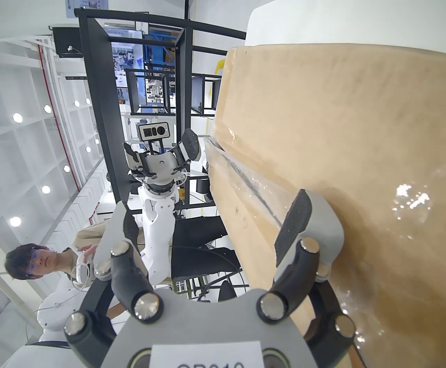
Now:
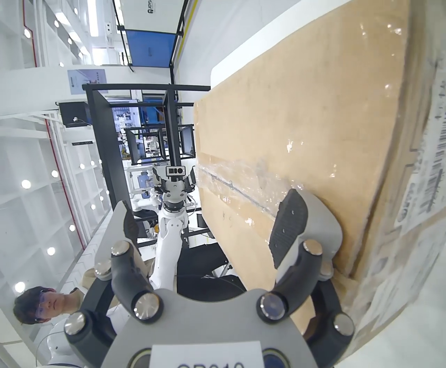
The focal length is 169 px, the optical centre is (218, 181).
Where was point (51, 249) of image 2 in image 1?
[46, 188]
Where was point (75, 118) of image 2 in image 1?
[70, 47]
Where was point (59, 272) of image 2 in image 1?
[54, 209]
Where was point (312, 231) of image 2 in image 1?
moved
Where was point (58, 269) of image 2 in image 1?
[53, 206]
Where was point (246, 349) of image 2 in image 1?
on the gripper
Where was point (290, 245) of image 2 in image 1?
on the gripper
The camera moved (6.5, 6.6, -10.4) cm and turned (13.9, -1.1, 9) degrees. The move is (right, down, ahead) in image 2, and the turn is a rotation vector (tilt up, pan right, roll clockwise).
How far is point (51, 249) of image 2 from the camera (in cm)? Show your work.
Same point in image 1: (46, 188)
Lens distortion: too large to triangulate
Depth: about 379.0 cm
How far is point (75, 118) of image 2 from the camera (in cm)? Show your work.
Same point in image 1: (70, 47)
Lens distortion: too large to triangulate
Depth: about 302.3 cm
